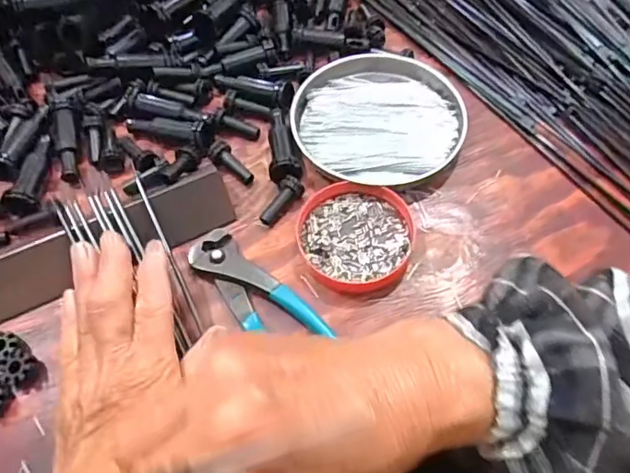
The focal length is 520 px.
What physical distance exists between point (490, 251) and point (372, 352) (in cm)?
19.3

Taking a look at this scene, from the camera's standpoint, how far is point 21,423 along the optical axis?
1.050 feet

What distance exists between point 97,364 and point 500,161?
0.310 metres

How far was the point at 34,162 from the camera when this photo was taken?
1.323 feet

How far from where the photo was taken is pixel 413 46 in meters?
0.463

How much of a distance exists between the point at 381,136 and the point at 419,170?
1.68 inches

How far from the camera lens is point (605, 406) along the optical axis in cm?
17.2

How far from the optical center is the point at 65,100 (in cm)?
42.6

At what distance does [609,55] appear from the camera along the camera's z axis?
0.425m

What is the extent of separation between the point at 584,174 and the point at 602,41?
0.134 meters

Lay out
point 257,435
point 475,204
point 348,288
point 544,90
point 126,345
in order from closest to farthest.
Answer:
point 257,435 → point 126,345 → point 348,288 → point 475,204 → point 544,90

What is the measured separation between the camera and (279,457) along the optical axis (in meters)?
0.162

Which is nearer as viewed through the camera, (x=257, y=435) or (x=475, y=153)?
(x=257, y=435)

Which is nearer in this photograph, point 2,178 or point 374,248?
point 374,248

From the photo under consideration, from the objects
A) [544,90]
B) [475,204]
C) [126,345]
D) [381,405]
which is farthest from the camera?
[544,90]

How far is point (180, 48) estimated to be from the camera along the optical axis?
1.499 feet

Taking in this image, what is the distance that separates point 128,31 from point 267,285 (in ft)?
0.902

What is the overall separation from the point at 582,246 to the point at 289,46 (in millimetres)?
289

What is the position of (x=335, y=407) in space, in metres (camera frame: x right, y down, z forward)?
(0.007, 0.057, 0.175)

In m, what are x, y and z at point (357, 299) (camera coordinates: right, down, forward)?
(0.028, 0.042, 0.347)

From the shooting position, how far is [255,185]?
40.1cm

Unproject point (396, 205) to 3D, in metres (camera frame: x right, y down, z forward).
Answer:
(0.058, -0.022, 0.370)
